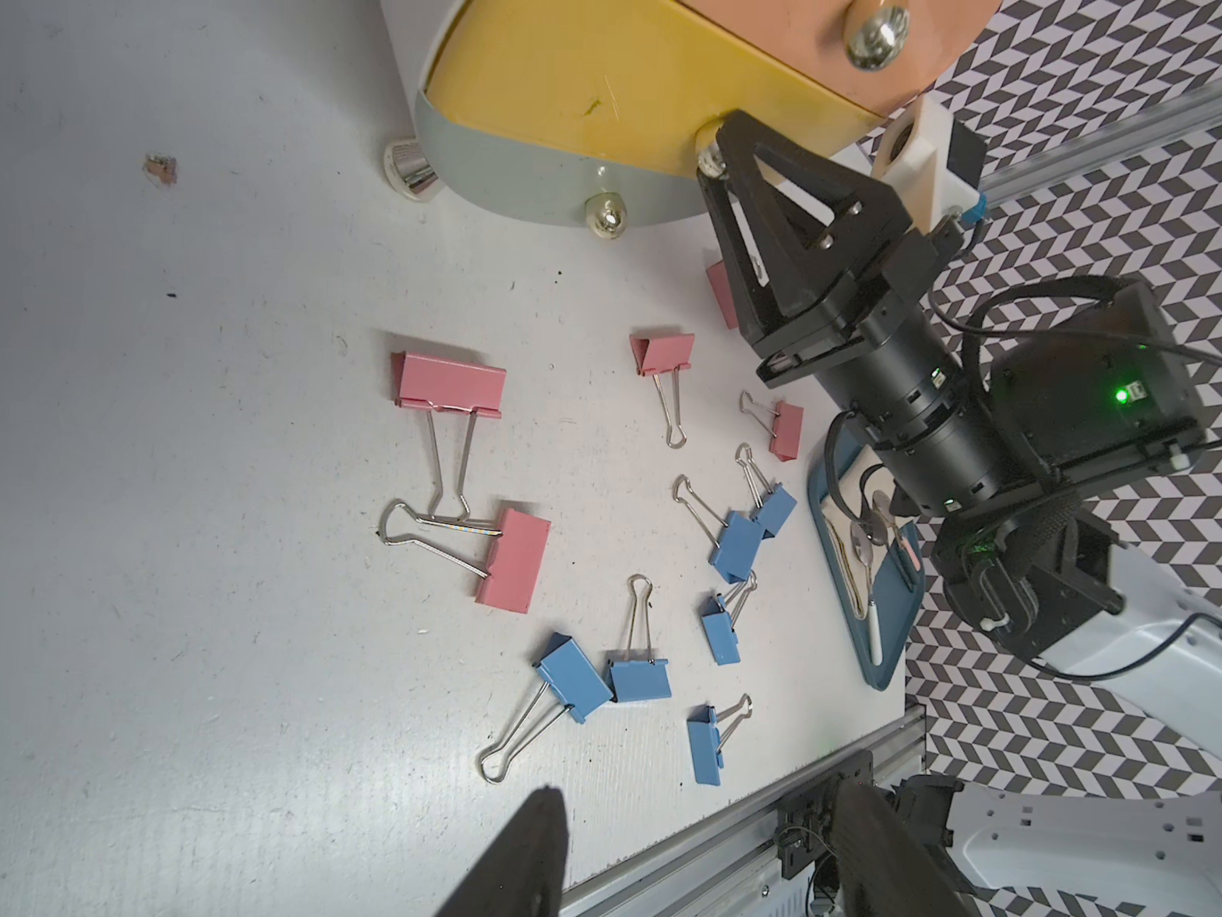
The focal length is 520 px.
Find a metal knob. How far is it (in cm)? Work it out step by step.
Pixel: (863, 44)
Edges: (844, 35), (907, 35)
Span in pixels = 907 - 844 = 63 px
Actual span ≈ 2.2 cm
Distance = focal length · actual span / span in pixels = 520 · 2.2 / 63 = 18.2 cm
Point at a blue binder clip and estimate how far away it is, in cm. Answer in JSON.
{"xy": [641, 677], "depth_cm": 36.4}
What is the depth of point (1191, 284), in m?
0.637
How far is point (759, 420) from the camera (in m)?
0.506
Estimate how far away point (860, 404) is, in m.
0.262
